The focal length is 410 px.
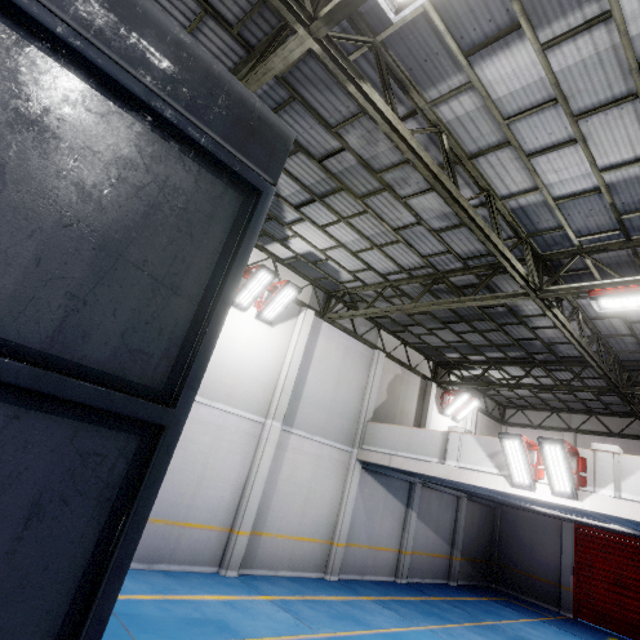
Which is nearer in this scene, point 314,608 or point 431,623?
point 314,608

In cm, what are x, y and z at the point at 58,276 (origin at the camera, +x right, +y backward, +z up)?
(-82, -135, 14)

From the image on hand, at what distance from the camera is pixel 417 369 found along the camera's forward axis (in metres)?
18.9

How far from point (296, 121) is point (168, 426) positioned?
7866 millimetres

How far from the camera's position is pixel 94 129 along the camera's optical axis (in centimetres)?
144

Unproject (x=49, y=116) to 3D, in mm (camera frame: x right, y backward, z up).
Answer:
(-871, -1351, 663)

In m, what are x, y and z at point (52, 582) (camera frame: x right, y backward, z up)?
(-0.77, -1.31, -0.75)

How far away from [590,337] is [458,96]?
31.5 ft

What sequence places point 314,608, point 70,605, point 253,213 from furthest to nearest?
1. point 314,608
2. point 253,213
3. point 70,605

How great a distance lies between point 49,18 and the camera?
4.31 feet

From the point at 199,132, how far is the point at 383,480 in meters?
16.9

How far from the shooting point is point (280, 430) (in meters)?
13.4

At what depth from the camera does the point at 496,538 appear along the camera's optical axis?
72.2 feet

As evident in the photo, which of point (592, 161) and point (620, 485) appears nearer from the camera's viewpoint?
point (592, 161)

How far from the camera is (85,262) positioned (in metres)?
1.40

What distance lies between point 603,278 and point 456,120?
624 centimetres

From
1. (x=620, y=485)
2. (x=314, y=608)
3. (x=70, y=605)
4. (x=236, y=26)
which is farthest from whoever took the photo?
(x=314, y=608)

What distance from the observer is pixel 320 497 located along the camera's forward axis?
14514 millimetres

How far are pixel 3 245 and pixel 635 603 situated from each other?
24.6 meters

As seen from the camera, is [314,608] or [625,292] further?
[314,608]

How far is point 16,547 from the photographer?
1.26 metres

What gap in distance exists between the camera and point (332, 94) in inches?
283

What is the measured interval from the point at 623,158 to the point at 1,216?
28.3ft
